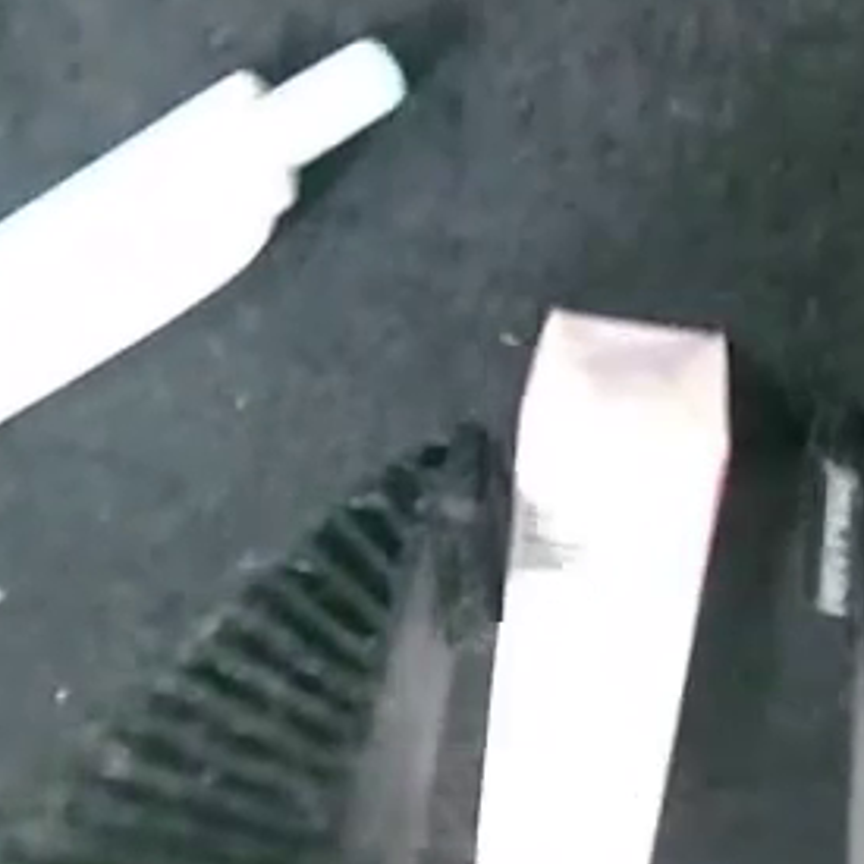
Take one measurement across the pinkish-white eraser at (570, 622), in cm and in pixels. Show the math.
True size ≈ 1.7 cm
Opposite edges: (505, 613), (691, 641)
Size in pixels = sqrt((691 - 505)^2 + (641 - 613)^2) = 188 px
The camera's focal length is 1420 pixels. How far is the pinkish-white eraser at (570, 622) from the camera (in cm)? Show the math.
Depth = focal length * true size / size in pixels = 1420 * 1.7 / 188 = 12.8 cm
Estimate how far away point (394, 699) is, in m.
0.104
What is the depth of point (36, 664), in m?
0.149
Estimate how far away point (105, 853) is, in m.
0.086
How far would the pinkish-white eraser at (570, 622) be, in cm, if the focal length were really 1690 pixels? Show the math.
Depth = focal length * true size / size in pixels = 1690 * 1.7 / 188 = 15.3 cm
